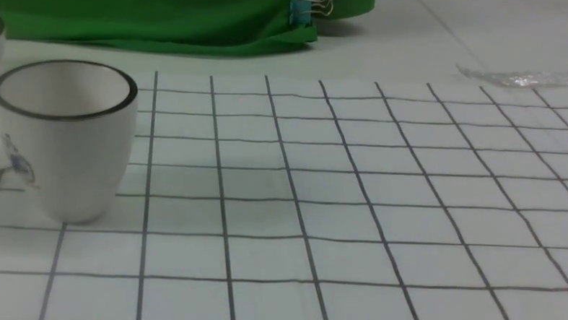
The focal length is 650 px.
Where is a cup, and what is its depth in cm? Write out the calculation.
Location: (63, 100)
Edges: (64, 60), (64, 222)
Size in the image = 222 − 60 = 162 px
Physical size ≈ 9.7 cm
Depth = focal length × physical size / size in the image = 650 × 9.7 / 162 = 38.9 cm
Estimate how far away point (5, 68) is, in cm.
57.3
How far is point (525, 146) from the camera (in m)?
0.517
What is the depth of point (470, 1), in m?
0.828
